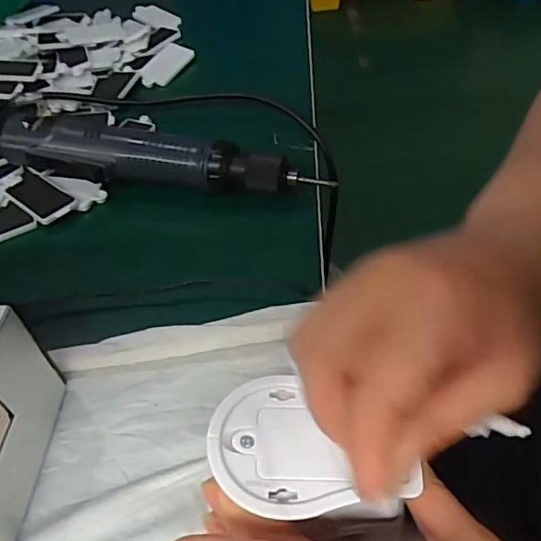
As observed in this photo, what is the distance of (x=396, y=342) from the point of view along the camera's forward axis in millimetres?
187

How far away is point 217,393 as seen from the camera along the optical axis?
302 mm

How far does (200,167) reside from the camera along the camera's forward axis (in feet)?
1.31

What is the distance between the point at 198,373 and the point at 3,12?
1.878 feet

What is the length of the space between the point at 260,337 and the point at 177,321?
5.97 inches

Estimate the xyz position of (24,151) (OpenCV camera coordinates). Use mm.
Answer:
(-193, -93, 421)

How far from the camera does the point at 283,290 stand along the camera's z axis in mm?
431

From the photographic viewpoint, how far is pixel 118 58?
0.56 metres

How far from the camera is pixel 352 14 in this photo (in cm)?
207.0

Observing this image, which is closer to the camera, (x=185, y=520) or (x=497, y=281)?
(x=497, y=281)

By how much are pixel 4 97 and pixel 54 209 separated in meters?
0.17

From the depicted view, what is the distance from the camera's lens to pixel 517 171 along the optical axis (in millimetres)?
245

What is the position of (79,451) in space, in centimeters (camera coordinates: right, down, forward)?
(-10.3, 9.8, 28.7)

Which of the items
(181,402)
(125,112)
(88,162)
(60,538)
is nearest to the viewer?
(60,538)

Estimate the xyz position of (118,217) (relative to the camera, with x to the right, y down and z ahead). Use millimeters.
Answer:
(-120, -41, 421)

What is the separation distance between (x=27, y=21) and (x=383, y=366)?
25.81 inches

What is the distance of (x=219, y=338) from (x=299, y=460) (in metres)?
0.11

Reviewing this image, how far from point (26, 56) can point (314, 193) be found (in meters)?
0.34

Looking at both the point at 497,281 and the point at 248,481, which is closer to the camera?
the point at 497,281

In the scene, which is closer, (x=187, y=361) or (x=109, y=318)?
(x=187, y=361)

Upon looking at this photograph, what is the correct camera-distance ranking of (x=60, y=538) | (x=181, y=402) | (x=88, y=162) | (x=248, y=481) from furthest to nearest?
(x=88, y=162) > (x=181, y=402) > (x=60, y=538) > (x=248, y=481)

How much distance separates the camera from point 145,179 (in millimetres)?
414

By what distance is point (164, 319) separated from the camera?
1.462ft
